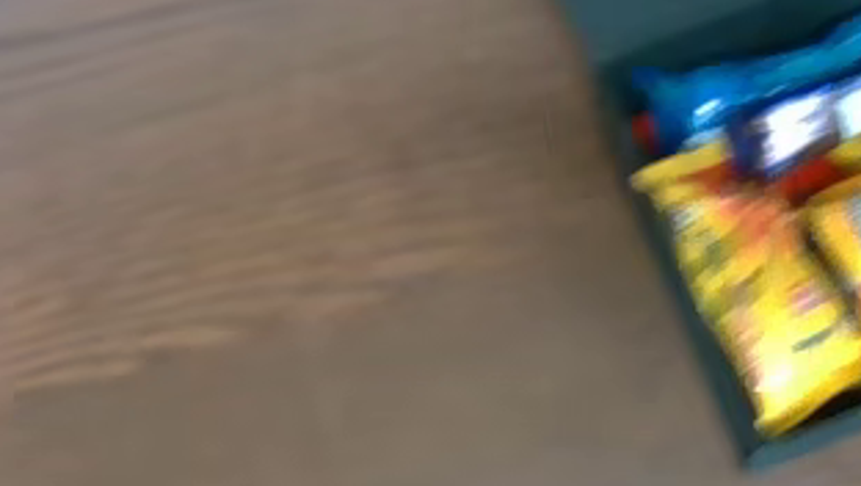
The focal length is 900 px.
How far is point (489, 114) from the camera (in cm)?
48.3
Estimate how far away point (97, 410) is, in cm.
47.3
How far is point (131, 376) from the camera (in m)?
0.475
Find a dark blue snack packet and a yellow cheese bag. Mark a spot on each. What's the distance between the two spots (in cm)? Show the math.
Dark blue snack packet: at (699, 100), depth ≈ 39.0 cm
Yellow cheese bag: at (804, 354), depth ≈ 34.8 cm
Gap across the image ≈ 11.3 cm
Depth gap = 39.0 − 34.8 = 4.2 cm
Straight-line distance = √(gap across the image² + depth gap²) = √(11.3² + 4.2²) = 12.1 cm
